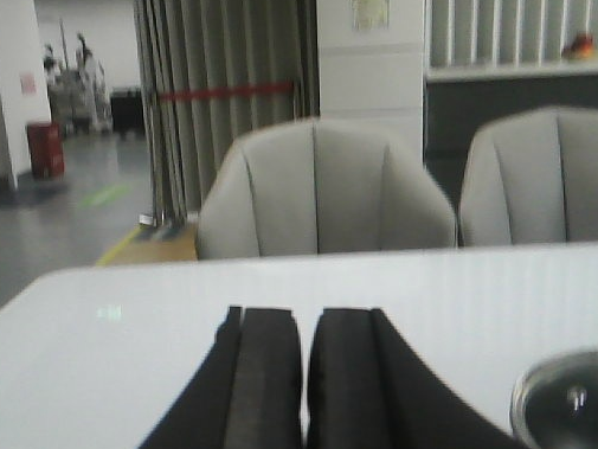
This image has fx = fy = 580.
In this photo, of the point at <261, 446> and the point at <419, 268>, the more distant one is the point at <419, 268>.
In this photo, of the point at <490, 245> and the point at <187, 446>, the more distant one is the point at <490, 245>.
In this photo, of the point at <520, 201> and the point at <391, 347>, the more distant one is the point at <520, 201>.
Relative to the camera, the point at <293, 196> sits at a depth of 115.6 cm.
The vector from the point at <490, 245> to the point at <187, 446> has a length of 109.2 cm.
The distance from the point at <391, 347> to the point at <520, 201> is 114.2 cm.
Taking depth into account, the point at <261, 446> and the point at <419, 268> are 76.3 cm apart.
